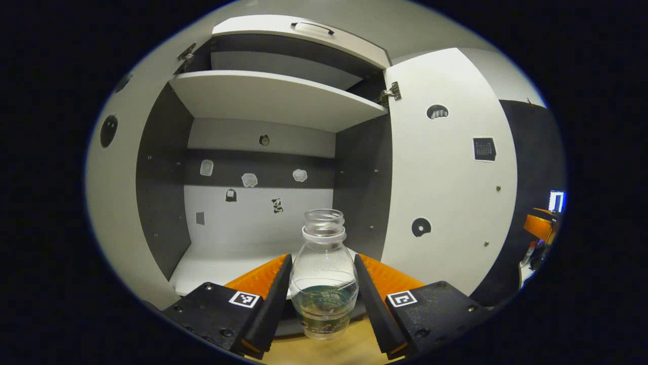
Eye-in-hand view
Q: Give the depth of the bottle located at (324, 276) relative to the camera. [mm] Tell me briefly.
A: The estimated depth of the bottle located at (324, 276) from the camera is 108 mm.
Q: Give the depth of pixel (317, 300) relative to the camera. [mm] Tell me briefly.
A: The estimated depth of pixel (317, 300) from the camera is 102 mm.
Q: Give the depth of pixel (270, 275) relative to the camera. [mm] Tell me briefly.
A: The estimated depth of pixel (270, 275) from the camera is 103 mm.
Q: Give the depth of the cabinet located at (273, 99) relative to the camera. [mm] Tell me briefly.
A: The estimated depth of the cabinet located at (273, 99) from the camera is 306 mm.
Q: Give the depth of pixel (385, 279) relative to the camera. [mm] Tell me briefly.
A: The estimated depth of pixel (385, 279) from the camera is 92 mm.
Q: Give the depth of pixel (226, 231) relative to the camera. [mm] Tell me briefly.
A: The estimated depth of pixel (226, 231) from the camera is 400 mm.
